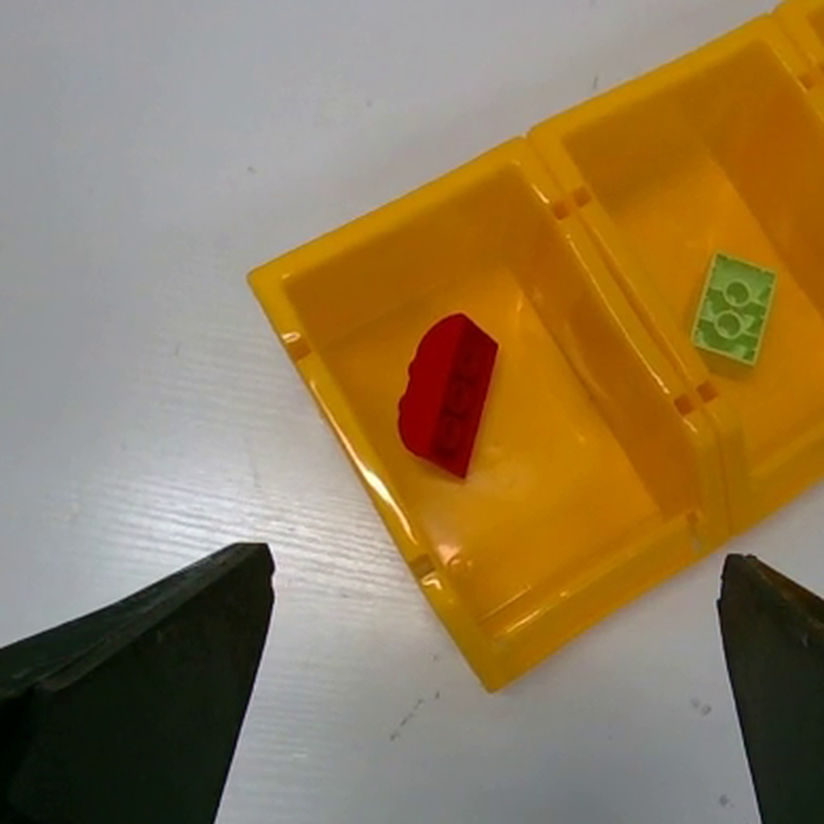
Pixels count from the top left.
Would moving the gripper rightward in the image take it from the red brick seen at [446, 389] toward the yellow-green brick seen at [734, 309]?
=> yes
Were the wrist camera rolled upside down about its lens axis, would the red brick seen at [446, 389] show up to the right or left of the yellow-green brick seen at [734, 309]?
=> right
